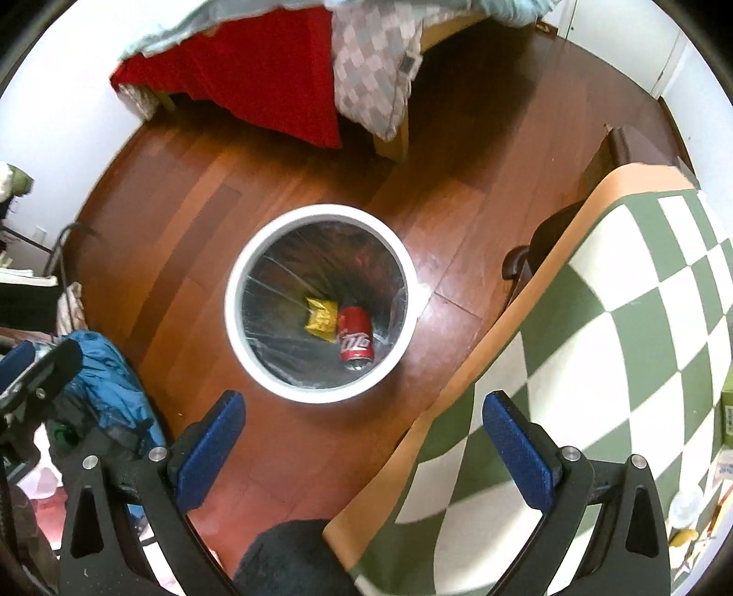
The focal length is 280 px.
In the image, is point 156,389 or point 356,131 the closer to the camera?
point 156,389

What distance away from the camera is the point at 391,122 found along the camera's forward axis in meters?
0.459

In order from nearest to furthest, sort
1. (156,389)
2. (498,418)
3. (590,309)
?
(498,418)
(590,309)
(156,389)

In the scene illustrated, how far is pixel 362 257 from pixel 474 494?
350mm

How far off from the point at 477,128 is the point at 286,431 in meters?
0.969

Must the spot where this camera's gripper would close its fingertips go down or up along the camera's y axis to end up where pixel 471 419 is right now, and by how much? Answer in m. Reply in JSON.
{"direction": "down", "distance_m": 0.062}

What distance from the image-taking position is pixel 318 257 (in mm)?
441

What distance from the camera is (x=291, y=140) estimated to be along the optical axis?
0.750 metres

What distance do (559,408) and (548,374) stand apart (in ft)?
0.090

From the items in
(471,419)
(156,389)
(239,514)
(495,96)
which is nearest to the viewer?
(471,419)

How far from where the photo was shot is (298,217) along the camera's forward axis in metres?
0.356

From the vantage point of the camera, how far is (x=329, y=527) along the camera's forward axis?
186 mm

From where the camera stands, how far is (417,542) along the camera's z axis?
156 mm

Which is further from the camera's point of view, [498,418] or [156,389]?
[156,389]

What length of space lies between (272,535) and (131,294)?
906 millimetres

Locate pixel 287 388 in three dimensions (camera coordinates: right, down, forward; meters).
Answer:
(-0.092, 0.091, 0.321)

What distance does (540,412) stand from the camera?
144 mm

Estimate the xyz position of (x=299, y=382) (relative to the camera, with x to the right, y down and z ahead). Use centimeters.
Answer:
(-8.0, 8.7, 33.6)

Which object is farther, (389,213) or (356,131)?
(356,131)

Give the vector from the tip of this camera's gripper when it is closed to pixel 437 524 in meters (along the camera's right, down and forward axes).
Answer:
(0.051, 0.116, 0.027)

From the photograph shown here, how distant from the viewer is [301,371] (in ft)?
1.245

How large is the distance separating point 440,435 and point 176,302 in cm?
75.0

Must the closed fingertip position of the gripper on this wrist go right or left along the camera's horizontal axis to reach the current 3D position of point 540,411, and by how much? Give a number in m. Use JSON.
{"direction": "right", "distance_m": 0.108}

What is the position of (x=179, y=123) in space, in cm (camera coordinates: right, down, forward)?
(-88.3, -89.4, 90.4)

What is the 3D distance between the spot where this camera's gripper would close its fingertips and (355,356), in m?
0.371

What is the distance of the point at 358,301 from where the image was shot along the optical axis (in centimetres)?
55.4

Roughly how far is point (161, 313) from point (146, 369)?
0.177 m
